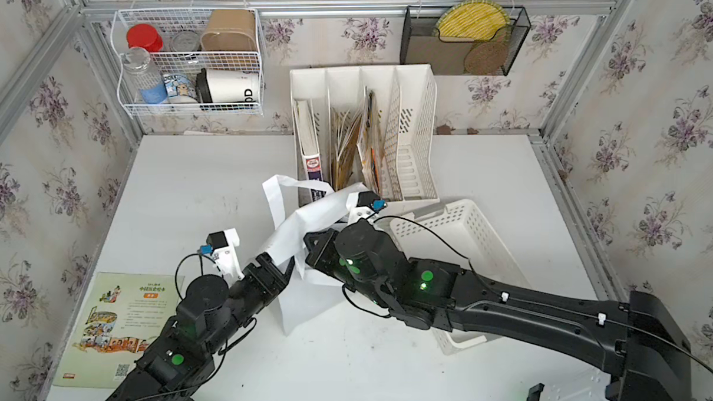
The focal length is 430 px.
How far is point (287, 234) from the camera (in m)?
0.728
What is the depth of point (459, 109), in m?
1.225
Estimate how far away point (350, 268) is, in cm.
54.8
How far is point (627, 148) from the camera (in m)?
0.989
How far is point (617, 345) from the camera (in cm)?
42.5
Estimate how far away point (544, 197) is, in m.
1.099
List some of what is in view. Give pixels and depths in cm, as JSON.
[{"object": "white plastic file organizer", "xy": [375, 125], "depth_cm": 90.2}, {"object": "colourful human history book", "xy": [370, 129], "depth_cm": 92.3}]
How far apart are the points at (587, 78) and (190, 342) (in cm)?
109.9
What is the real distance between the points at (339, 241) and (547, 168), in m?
0.851
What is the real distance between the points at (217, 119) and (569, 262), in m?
0.974
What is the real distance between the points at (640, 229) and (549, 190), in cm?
21.3
